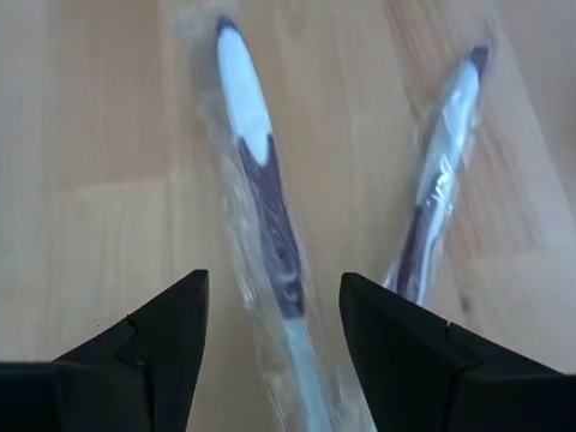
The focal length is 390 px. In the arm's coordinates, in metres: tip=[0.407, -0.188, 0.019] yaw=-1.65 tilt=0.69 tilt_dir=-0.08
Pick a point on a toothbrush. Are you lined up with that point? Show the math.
Toothbrush: at (249, 119)
Going straight down, the gripper lands at: (268, 298)
Error right in the picture ≈ -0.007 m
Error up in the picture ≈ 0.063 m
Picture right, in the arm's axes = (cos(yaw), sin(yaw)) = (cos(-1.65), sin(-1.65)) = (-0.079, -0.997)
Picture up, in the arm's axes = (-sin(yaw), cos(yaw)) = (0.997, -0.079)
Move = error right × picture right + error up × picture up = -0.007 × (-0.079, -0.997) + 0.063 × (0.997, -0.079) = (0.063, 0.002) m
New position = tip + move = (0.407, -0.188) + (0.063, 0.002) = (0.470, -0.186) m
Length of the move = √(0.063² + 0.002²) = 0.063 m
Lined up (within 0.02 m)? 0.063 ≥ 0.02, so no
